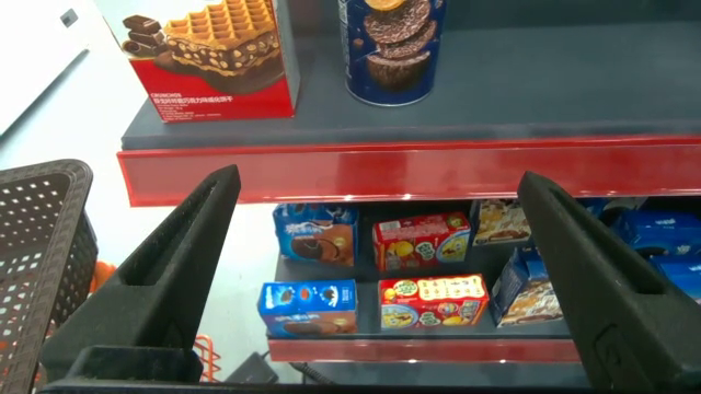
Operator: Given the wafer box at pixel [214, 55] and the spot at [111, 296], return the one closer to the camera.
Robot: spot at [111, 296]
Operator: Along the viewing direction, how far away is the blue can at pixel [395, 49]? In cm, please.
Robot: 22.7
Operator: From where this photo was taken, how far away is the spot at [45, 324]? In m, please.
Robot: 0.232
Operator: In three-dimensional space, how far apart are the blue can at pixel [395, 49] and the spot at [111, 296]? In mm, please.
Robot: 206
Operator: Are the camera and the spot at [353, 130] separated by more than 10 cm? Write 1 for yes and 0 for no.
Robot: 1
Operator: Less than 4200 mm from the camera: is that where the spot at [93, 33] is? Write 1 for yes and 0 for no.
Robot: 1
